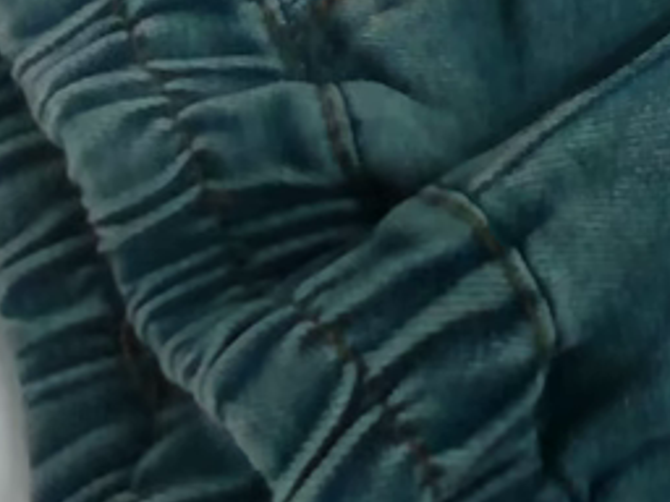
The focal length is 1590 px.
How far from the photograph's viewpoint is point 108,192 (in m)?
0.232

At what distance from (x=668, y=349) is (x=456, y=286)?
0.036 meters

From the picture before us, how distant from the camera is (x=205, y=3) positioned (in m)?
0.249

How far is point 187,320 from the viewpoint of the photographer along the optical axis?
0.763 feet

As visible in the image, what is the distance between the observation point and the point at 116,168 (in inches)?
9.18

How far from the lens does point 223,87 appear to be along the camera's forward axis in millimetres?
244

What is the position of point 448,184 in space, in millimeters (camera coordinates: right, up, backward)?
(17, 10, -236)

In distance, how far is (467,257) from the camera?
0.744 ft

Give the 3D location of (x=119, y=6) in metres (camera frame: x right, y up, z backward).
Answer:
(-0.033, 0.038, -0.246)

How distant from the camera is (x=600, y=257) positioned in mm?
234

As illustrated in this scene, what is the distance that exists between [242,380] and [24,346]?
0.123 feet

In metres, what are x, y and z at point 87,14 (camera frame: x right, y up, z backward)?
(-0.038, 0.036, -0.244)

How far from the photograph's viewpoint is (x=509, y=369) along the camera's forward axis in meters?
0.223

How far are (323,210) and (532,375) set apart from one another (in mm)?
41

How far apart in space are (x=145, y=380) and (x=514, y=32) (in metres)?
0.083

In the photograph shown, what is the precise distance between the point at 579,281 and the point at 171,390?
0.062m

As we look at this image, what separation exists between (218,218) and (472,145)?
0.044 meters

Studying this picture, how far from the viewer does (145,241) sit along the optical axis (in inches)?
9.14
